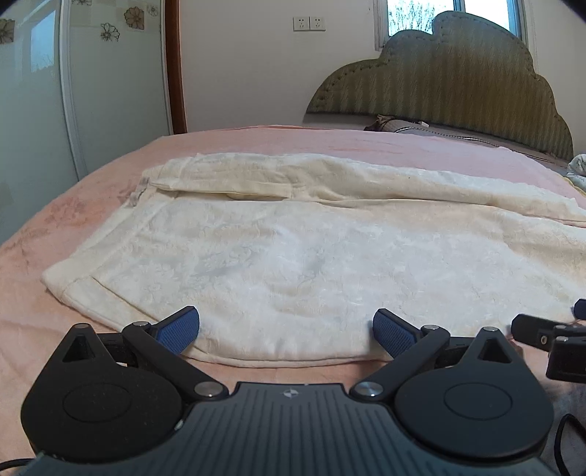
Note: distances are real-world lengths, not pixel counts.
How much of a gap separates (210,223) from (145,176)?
15.8cm

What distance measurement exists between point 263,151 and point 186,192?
24.0cm

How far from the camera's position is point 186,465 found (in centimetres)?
3.7

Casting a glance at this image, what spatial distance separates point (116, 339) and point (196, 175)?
27.9cm

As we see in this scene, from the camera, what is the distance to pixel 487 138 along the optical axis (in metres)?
1.350

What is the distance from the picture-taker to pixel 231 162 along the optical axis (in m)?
0.335

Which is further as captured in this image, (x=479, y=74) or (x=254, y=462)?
(x=479, y=74)

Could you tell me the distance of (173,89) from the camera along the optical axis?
1.384 metres

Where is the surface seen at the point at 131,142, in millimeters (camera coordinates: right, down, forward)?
(-781, -527, 1140)

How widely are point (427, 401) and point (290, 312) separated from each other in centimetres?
12.7

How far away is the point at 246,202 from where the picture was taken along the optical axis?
308mm

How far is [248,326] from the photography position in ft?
0.541

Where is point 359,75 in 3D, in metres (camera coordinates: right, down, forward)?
(0.396, -0.970, 1.286)

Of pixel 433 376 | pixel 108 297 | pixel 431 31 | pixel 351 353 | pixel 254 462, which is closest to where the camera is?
pixel 254 462

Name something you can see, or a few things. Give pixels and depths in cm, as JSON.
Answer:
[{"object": "bed", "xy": [256, 147], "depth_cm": 55.3}, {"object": "pants", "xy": [293, 256], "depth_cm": 22.5}]

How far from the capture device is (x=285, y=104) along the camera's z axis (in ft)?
4.771

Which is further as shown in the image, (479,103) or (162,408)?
(479,103)

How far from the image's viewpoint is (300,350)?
0.505 feet
